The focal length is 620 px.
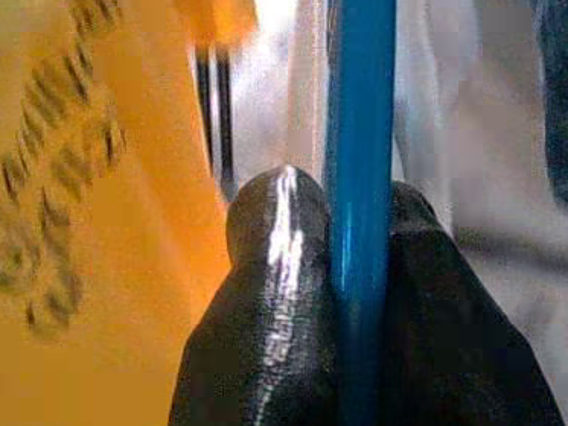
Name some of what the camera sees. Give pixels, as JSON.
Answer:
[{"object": "blue hanger", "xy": [363, 37]}]

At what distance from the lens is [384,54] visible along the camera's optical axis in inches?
2.91

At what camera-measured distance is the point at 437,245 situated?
72 mm

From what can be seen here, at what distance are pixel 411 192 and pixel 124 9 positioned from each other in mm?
267

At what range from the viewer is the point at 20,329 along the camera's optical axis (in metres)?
0.249

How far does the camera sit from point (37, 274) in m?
0.259

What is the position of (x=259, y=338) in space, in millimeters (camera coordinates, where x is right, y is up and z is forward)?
(-2, -12, 61)

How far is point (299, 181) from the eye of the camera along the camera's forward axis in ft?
0.281

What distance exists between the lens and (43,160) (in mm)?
262

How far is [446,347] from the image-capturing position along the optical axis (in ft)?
0.199

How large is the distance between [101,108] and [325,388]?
26.2cm

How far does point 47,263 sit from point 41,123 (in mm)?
60

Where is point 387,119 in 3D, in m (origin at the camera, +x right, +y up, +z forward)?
(0.012, 0.011, 0.072)

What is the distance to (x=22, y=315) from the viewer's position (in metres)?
0.251
